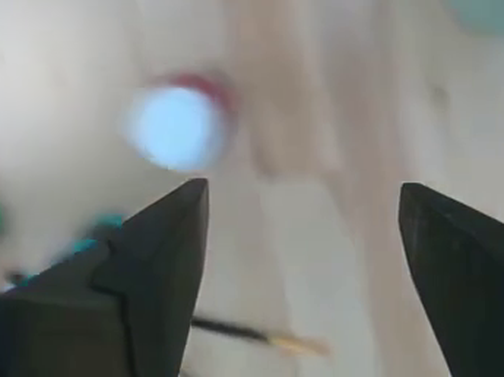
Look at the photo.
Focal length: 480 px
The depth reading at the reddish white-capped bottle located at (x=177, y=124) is 151 millimeters.
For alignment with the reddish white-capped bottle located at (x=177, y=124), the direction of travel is left.
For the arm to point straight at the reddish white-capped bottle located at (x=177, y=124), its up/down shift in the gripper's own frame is 1 millimeter up.
